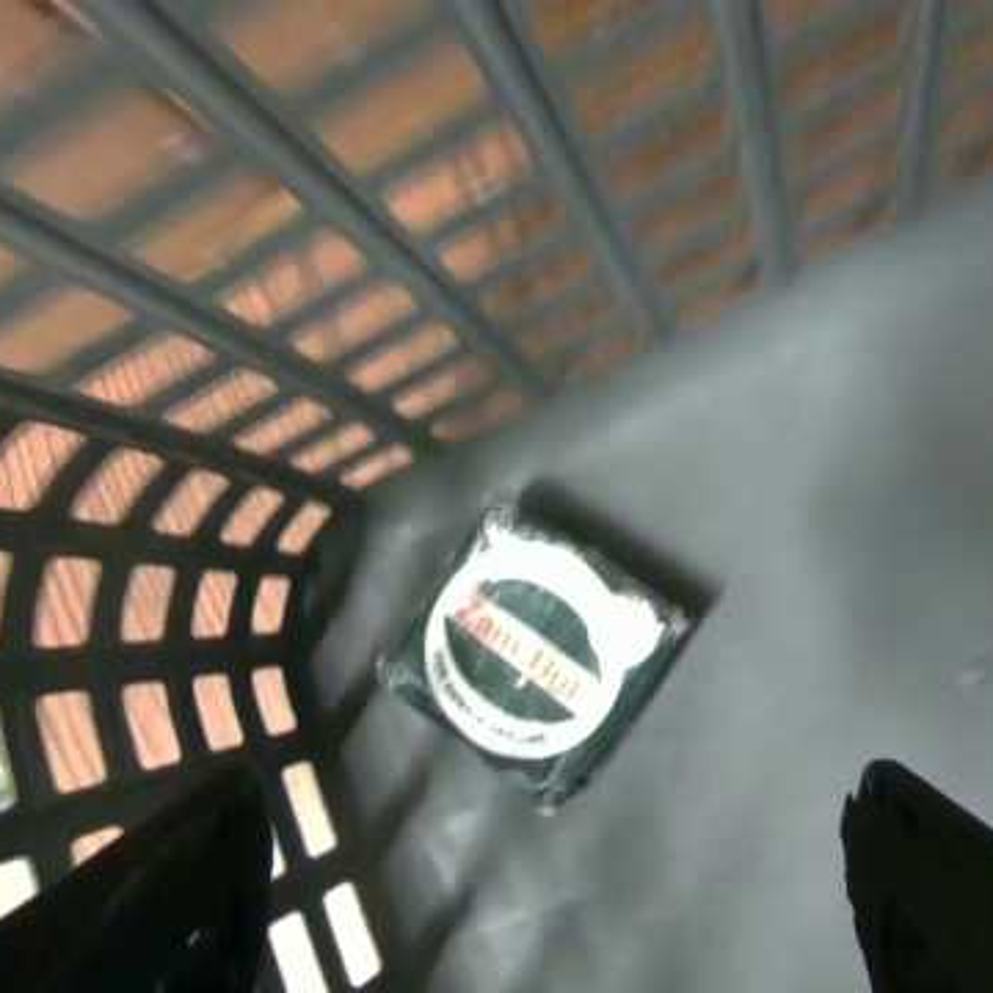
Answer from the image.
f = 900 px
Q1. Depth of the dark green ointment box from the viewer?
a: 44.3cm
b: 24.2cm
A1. b

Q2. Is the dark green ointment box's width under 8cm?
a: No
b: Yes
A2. b

